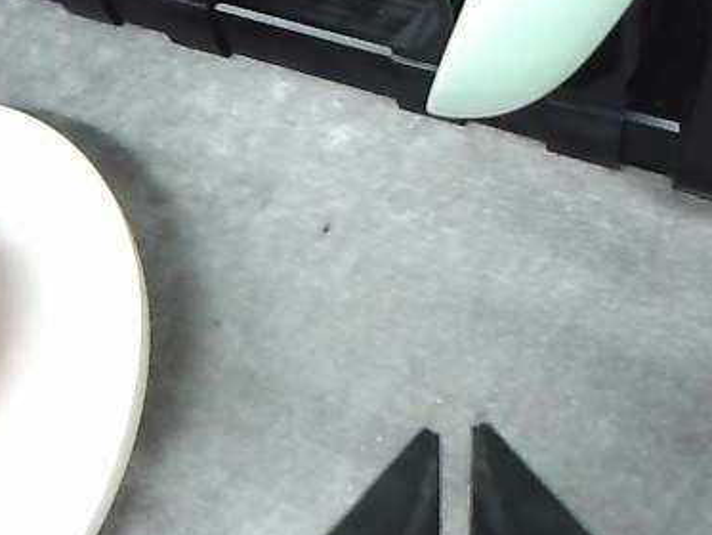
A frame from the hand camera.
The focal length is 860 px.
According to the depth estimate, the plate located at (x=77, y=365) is 27.5 cm from the camera.
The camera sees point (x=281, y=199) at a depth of 28.2 cm.
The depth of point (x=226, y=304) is 27.3 cm.
